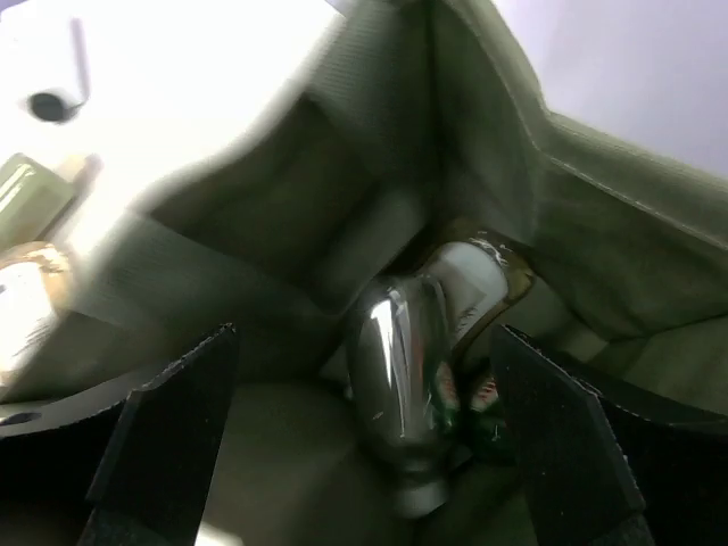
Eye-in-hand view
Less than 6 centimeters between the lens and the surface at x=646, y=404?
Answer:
Nope
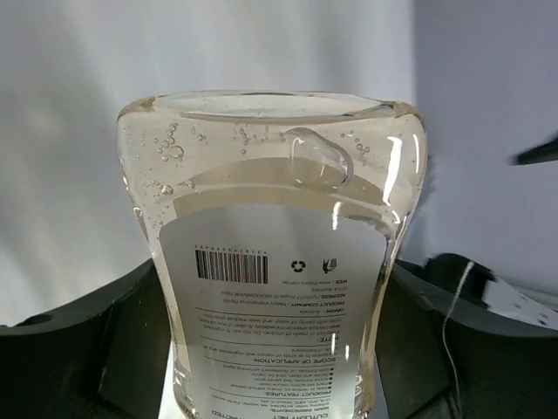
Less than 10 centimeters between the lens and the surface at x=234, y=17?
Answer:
Nope
